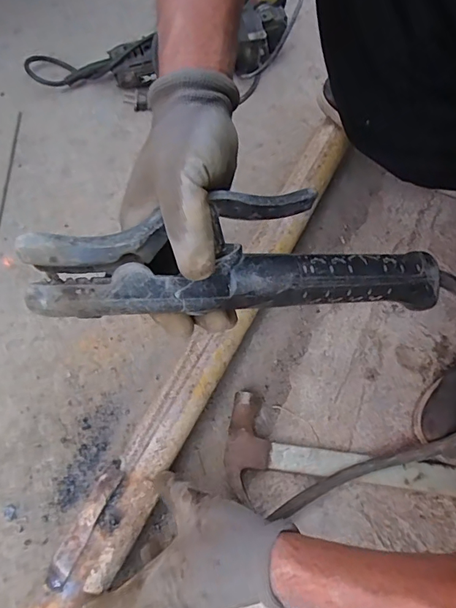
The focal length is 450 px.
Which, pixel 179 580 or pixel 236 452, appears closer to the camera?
pixel 179 580

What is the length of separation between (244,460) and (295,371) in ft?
0.397

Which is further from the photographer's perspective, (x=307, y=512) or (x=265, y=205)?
(x=307, y=512)

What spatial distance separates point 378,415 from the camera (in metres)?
0.480

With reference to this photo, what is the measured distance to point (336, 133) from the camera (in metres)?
0.599

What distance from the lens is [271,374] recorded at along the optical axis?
20.65 inches

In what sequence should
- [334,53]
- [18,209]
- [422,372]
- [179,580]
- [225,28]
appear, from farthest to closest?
[18,209] > [422,372] > [334,53] > [179,580] > [225,28]

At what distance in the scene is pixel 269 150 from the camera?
656 millimetres

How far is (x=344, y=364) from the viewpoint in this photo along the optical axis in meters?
0.512

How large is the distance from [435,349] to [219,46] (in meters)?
0.390

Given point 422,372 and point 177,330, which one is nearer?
point 177,330

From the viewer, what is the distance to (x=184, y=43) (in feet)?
0.911

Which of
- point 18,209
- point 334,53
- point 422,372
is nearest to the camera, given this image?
point 334,53

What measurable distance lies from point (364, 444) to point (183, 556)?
0.223 metres

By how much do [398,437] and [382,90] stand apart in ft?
1.159

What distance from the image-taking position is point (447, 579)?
0.286 meters

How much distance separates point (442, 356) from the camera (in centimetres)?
50.2

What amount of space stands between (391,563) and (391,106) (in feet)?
1.355

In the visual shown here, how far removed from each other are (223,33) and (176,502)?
360 millimetres

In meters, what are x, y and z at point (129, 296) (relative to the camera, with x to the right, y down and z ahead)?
(-0.056, -0.004, 0.255)

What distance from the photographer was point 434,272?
1.105 ft

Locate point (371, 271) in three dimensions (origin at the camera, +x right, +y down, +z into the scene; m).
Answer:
(0.102, -0.023, 0.318)

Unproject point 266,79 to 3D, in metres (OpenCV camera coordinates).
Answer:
(0.059, -0.345, 0.687)
